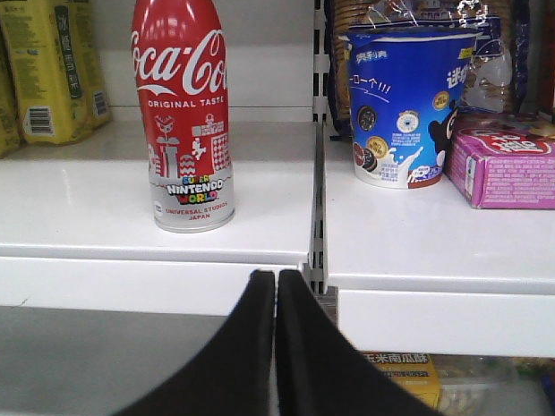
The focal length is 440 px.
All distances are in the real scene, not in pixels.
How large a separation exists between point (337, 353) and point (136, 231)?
0.724 ft

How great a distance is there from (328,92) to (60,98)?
27.8cm

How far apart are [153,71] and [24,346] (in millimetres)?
566

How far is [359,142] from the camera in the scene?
33.5 centimetres

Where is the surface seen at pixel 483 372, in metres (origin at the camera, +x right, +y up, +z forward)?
(0.204, -0.163, 0.449)

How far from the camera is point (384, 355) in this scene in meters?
0.47

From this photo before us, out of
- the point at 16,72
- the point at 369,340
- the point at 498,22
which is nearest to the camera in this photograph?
the point at 369,340

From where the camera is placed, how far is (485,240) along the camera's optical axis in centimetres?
25.2

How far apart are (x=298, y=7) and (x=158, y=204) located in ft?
1.14

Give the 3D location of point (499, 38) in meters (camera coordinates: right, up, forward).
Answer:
(0.210, 0.160, 0.415)

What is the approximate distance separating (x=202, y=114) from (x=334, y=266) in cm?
11.0

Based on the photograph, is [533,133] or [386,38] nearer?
[386,38]

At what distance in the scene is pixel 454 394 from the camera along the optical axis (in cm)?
44.1

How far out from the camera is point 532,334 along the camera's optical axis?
20.9 centimetres

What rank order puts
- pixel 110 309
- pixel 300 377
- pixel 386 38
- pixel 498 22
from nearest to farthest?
pixel 300 377, pixel 110 309, pixel 386 38, pixel 498 22

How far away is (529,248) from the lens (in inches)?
9.59

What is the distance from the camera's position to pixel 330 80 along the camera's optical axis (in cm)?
46.5

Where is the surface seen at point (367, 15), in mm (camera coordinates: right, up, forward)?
(87, 187, 425)

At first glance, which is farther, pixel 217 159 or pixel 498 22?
pixel 498 22

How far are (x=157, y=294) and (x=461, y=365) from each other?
0.34 meters

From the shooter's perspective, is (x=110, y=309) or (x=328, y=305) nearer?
(x=328, y=305)

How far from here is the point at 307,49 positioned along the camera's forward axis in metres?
0.53

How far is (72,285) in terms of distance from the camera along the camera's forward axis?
25.4 centimetres
